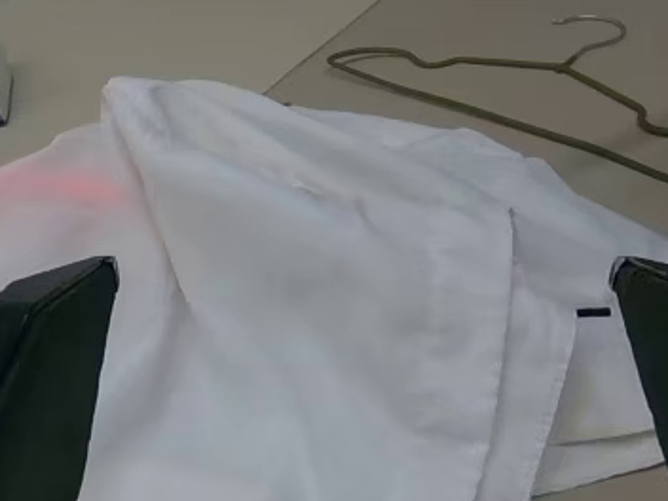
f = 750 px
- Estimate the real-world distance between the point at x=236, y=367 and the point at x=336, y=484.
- 6.6 cm
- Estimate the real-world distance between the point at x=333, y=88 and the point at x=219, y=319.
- 25.1 cm
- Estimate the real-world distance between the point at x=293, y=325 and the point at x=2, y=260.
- 12.2 cm
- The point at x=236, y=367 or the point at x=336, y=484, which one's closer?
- the point at x=336, y=484
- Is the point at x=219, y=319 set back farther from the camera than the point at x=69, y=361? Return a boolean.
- true
